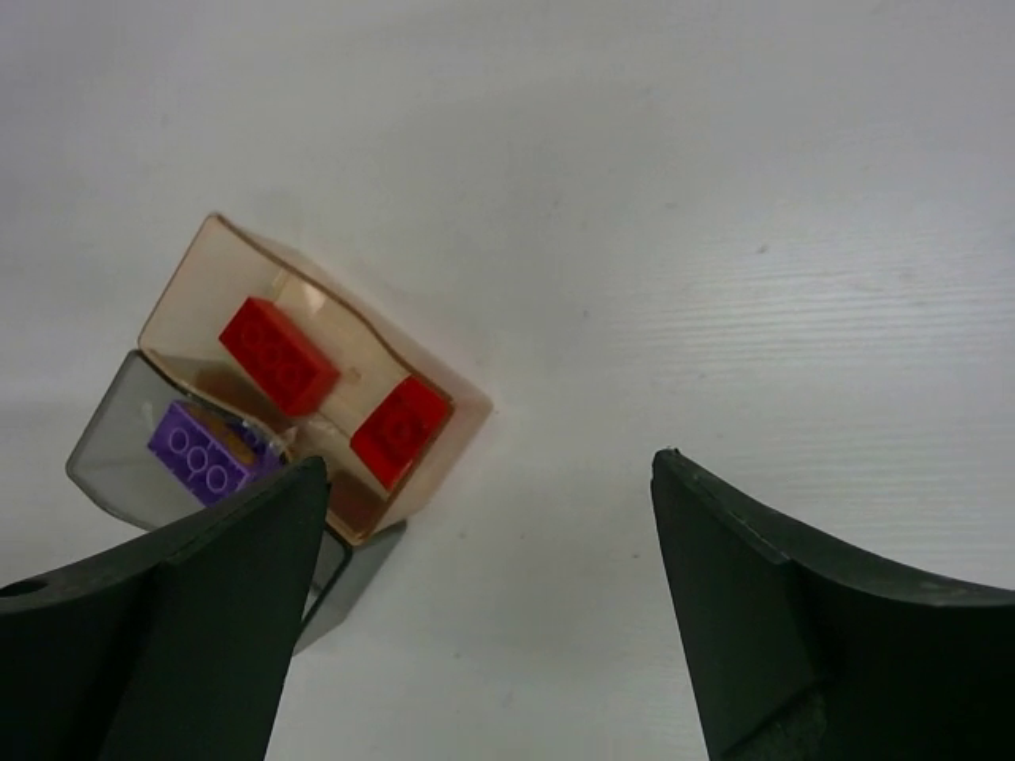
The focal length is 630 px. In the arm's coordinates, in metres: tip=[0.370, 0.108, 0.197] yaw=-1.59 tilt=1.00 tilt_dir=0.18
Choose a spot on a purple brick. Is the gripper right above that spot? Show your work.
Purple brick: pixel (195, 444)
Going straight down, the gripper lands at: (603, 455)
Offset right in the image ~ -0.199 m
Offset up in the image ~ 0.007 m
Image right, in the arm's axes = (cos(yaw), sin(yaw)) = (cos(-1.59), sin(-1.59)) = (-0.019, -1.000)
Image up, in the arm's axes = (-sin(yaw), cos(yaw)) = (1.000, -0.019)
Move = offset right * image right + offset up * image up = -0.199 * (-0.019, -1.000) + 0.007 * (1.000, -0.019) = (0.011, 0.199) m
Target = tip + move = (0.370, 0.108) + (0.011, 0.199) = (0.381, 0.307) m
Length of the move = sqrt(0.011**2 + 0.199**2) = 0.199 m
Lined up (within 0.02 m)? 0.199 >= 0.02, so no
